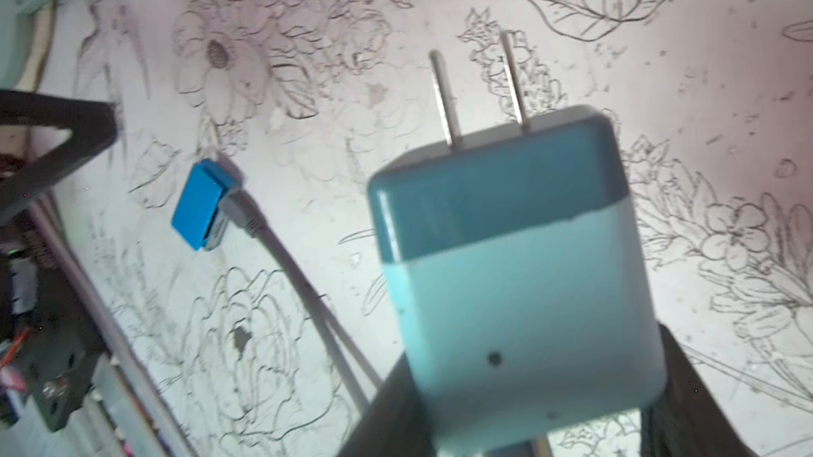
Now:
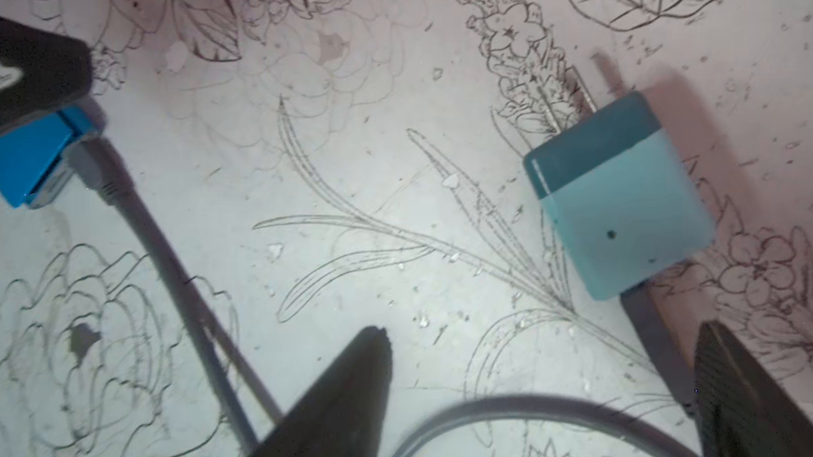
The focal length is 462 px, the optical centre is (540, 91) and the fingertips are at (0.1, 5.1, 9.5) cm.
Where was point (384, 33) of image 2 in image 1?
[412, 76]
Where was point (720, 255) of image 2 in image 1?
[698, 227]
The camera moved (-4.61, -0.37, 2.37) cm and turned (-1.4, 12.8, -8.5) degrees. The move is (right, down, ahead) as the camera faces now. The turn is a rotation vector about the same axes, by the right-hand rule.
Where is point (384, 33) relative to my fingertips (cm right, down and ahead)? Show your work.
Same point in image 1: (412, 76)
Lens distortion: small
Without the rotation = (412, 76) rotated by (1.4, -12.8, 8.5) degrees = (296, 34)
Disparity in x = 296 - 384 = -88 px
Pixels from centre = 296 - 540 = -244 px
Depth = (focal length · move right - pixels from centre · move ahead) / disparity = (462 · (-4.61) - (-244) · 2.37) / (-88) = (-2129.82 - (-578.28)) / (-88) = -1551.54 / (-88) = 17.6 cm
Right of the camera = (x - centre x) · depth / focal length = (384 - 540) · 17.6 / 462 = -5.9 cm
Down from the camera = (y - centre y) · depth / focal length = (33 - 91) · 17.6 / 462 = -2.2 cm
From the fingertips = (right, down, depth) - fingertips = (-5.9, -2.2, 17.6) - (0.1, 5.1, 9.5) = (-6.0, -7.3, 8.1) cm
Would the fingertips close on that exact spot? no
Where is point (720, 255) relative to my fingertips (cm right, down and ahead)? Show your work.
Same point in image 1: (698, 227)
Lens distortion: small
Without the rotation = (698, 227) rotated by (1.4, -12.8, 8.5) degrees = (569, 222)
Disparity in x = 569 - 720 = -151 px
Pixels from centre = 569 - 540 = 29 px
Depth = (focal length · move right - pixels from centre · move ahead) / disparity = (462 · (-4.61) - 29 · 2.37) / (-151) = (-2129.82 - 68.73) / (-151) = -2198.55 / (-151) = 14.6 cm
Right of the camera ≈ 5.7 cm
Down from the camera ≈ 4.8 cm
From the fingertips = (right, down, depth) - fingertips = (5.7, 4.8, 14.6) - (0.1, 5.1, 9.5) = (5.6, -0.3, 5.1) cm
Would the fingertips close on that exact spot? no
